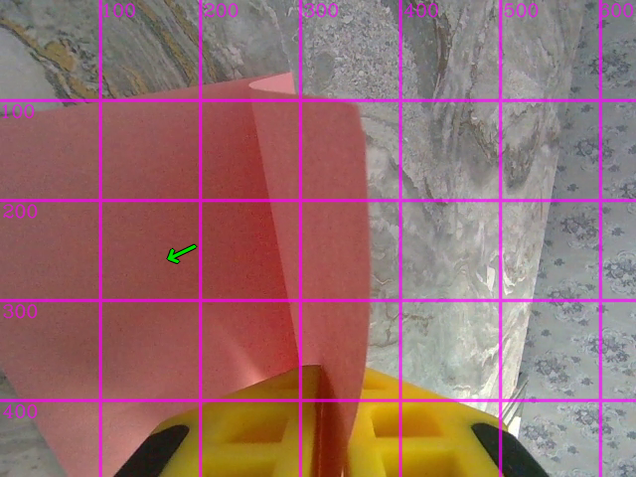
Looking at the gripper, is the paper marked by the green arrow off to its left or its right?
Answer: left
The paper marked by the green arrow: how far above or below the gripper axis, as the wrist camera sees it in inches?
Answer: 0.9 inches up
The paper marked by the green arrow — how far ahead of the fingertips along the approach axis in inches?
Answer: 0.7 inches
